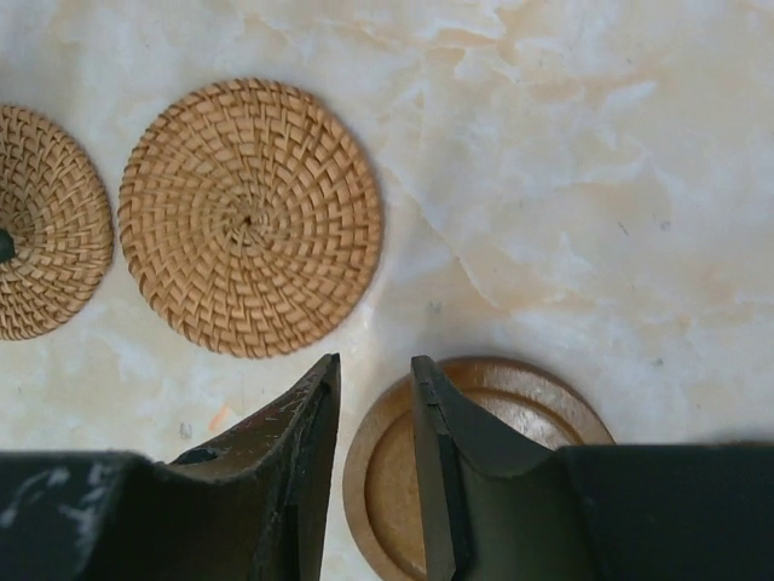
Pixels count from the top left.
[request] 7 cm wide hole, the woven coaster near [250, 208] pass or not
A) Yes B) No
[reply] B) No
